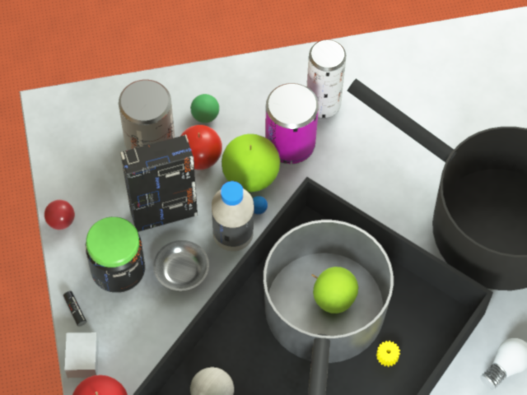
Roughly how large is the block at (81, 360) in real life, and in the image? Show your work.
True size: about 5.9 cm
Opposite edges: (81, 332), (81, 377)
Size in the image = 377 - 332 = 45 px
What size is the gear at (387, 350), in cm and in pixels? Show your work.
True size: about 3.0 cm
Opposite edges: (387, 342), (387, 364)
Size in the image = 364 - 342 = 22 px
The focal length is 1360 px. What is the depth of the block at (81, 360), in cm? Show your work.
Depth = focal length * true size / size in the image = 1360 * 5.9 / 45 = 178.3 cm
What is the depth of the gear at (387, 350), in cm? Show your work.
Depth = focal length * true size / size in the image = 1360 * 3.0 / 22 = 185.5 cm
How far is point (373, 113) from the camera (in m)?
2.016
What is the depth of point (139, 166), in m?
1.776
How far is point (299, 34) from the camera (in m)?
2.977
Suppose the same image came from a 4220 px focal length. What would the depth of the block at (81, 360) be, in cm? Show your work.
Depth = focal length * true size / size in the image = 4220 * 5.9 / 45 = 553.3 cm
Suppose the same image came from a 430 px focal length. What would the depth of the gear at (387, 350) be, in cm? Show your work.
Depth = focal length * true size / size in the image = 430 * 3.0 / 22 = 58.6 cm
